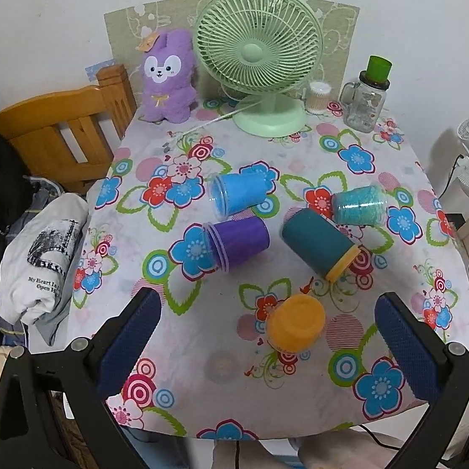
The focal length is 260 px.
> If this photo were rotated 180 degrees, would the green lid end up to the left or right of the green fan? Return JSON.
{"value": "left"}
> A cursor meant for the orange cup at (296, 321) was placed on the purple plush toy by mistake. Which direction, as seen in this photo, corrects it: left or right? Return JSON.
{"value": "right"}
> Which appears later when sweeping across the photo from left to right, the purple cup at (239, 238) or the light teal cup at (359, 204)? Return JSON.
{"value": "the light teal cup"}
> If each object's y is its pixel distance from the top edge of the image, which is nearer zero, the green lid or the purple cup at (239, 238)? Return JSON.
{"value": "the green lid"}
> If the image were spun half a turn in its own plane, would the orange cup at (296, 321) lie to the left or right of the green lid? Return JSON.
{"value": "right"}
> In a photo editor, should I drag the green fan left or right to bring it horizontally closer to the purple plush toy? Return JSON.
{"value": "left"}
